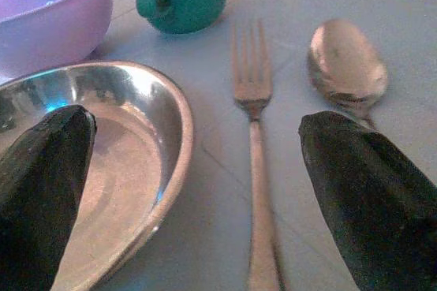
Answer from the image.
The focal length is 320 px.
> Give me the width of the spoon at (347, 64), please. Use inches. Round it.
around 2 inches
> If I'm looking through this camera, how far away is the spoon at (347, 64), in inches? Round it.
around 7 inches
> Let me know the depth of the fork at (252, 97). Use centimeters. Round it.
around 18 centimeters
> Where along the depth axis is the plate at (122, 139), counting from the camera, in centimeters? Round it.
around 17 centimeters
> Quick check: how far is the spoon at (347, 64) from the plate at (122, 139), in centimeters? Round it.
around 13 centimeters
